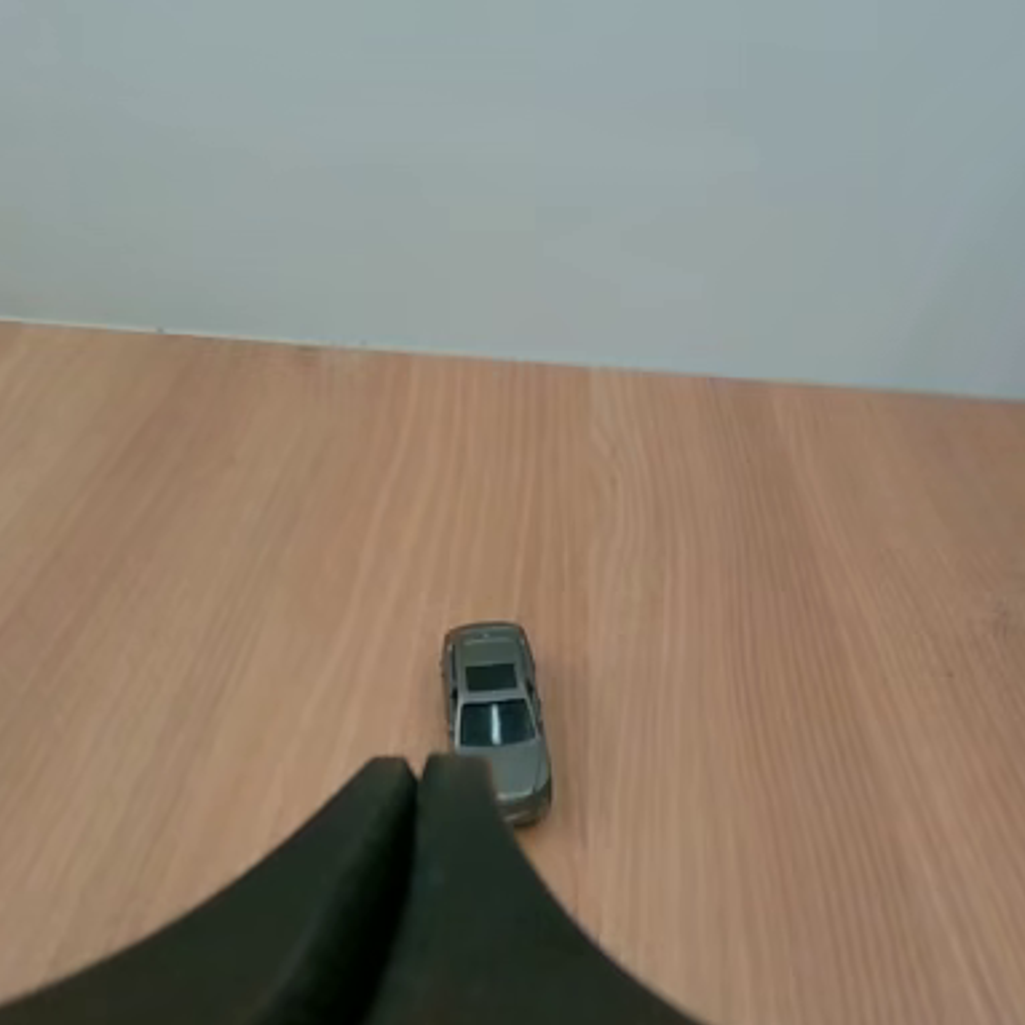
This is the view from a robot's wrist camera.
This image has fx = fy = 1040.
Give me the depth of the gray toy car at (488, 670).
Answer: 28.7 cm
